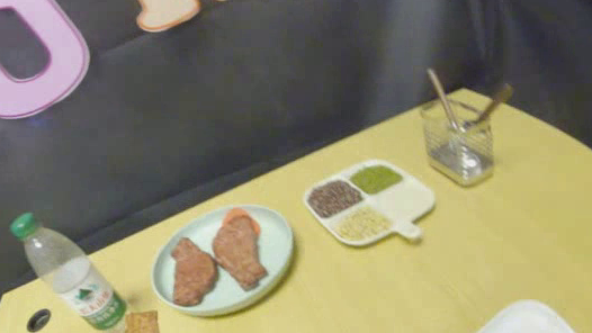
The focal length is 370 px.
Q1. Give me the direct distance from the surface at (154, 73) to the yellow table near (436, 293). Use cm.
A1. 62.4

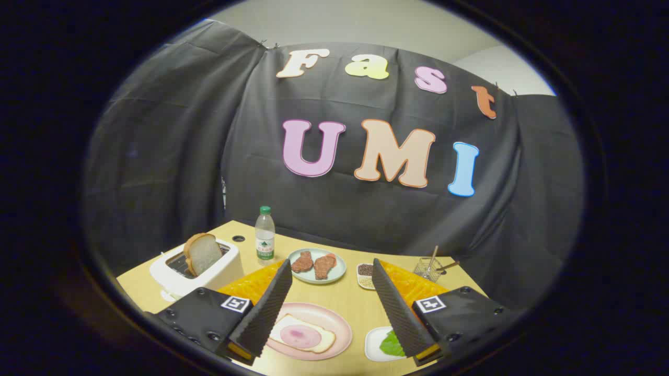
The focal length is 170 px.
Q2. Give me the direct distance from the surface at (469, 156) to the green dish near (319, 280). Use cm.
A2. 96.3

